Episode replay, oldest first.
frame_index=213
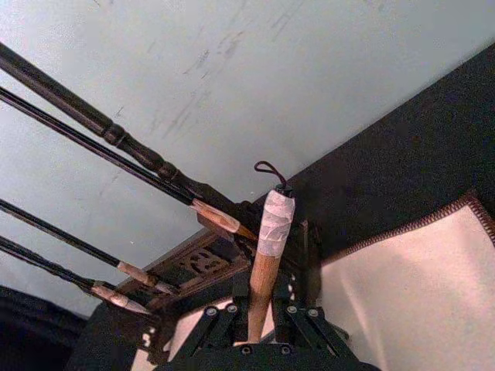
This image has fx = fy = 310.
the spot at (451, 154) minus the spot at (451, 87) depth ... -4 cm
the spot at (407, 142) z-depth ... 28 cm
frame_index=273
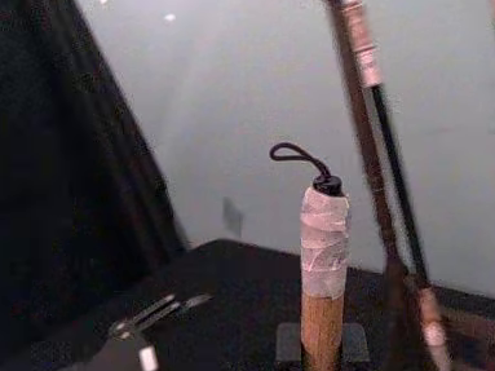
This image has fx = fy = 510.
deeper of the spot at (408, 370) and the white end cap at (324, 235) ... the spot at (408, 370)
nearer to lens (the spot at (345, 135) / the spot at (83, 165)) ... the spot at (345, 135)
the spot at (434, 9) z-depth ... 41 cm
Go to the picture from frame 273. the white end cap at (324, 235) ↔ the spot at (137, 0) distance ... 72 cm
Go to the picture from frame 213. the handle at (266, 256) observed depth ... 14 cm
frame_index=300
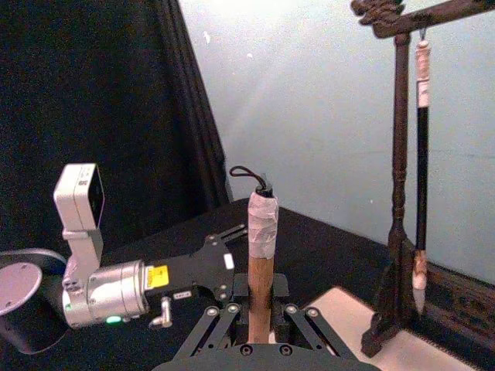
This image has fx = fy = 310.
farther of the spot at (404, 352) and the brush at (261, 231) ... the spot at (404, 352)
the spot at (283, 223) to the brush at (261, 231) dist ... 56 cm
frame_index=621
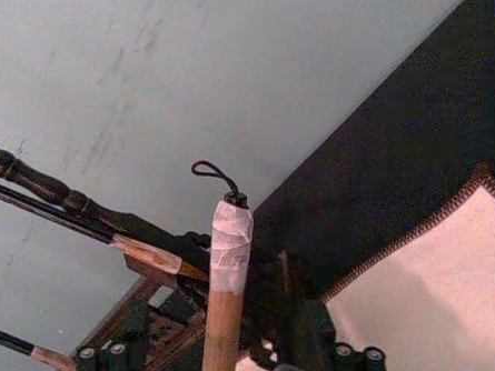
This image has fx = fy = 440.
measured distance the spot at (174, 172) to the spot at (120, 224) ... 19 cm
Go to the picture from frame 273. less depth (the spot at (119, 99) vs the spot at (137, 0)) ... the spot at (137, 0)
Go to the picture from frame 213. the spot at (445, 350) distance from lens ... 17 cm
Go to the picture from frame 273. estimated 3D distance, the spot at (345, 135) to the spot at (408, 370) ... 28 cm
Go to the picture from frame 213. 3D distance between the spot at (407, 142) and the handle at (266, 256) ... 21 cm
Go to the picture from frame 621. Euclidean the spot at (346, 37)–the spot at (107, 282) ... 38 cm
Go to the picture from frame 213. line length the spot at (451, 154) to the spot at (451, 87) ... 8 cm
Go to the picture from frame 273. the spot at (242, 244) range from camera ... 84 cm
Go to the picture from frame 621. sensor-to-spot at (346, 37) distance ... 33 cm
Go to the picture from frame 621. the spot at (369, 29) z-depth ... 33 cm
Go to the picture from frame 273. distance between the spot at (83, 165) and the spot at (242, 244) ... 34 cm
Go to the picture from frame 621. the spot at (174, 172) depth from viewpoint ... 41 cm
